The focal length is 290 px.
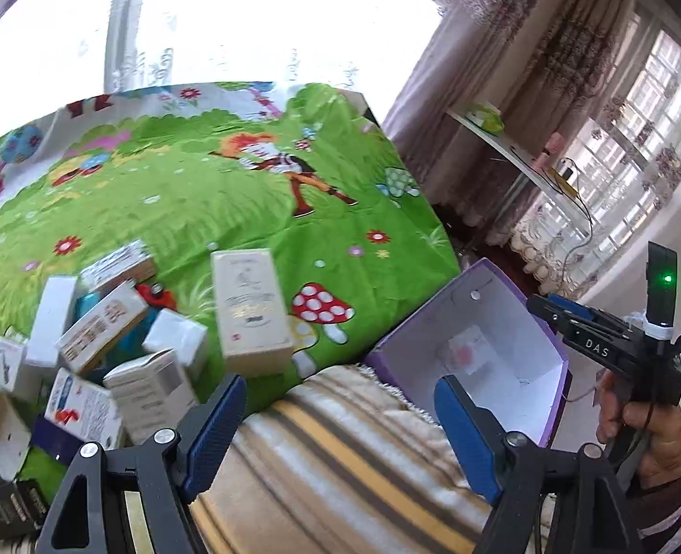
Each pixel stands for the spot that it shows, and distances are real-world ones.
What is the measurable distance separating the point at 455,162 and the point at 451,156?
0.116 meters

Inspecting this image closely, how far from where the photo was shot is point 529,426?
32.1cm

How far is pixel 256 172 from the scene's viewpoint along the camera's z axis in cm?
40.9

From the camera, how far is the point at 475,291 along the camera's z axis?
489 millimetres

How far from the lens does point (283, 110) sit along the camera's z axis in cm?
54.6

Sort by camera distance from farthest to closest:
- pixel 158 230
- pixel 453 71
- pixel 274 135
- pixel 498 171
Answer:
pixel 498 171
pixel 453 71
pixel 274 135
pixel 158 230

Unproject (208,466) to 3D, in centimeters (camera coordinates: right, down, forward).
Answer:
(-3.9, 5.5, 6.7)

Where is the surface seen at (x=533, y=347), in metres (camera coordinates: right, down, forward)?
(0.341, 0.118, 0.425)

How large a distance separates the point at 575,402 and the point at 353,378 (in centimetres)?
146.9

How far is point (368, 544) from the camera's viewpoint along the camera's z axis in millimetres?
96

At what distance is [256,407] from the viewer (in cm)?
21.0

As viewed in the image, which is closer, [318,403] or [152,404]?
[152,404]

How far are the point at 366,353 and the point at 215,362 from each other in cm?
14.9

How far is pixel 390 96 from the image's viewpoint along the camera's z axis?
94.1 cm

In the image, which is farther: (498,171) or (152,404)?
(498,171)

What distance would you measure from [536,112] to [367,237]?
1.457m

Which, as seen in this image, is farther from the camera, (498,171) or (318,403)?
(498,171)

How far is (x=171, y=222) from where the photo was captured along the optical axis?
0.297 meters

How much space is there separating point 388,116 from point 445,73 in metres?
0.282

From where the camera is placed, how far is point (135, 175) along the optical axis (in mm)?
330

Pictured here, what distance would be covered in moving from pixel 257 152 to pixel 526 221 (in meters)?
1.645

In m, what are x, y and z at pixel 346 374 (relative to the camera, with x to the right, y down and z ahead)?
(0.005, 0.079, 0.229)

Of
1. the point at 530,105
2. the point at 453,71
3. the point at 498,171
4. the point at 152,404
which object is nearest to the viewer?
the point at 152,404
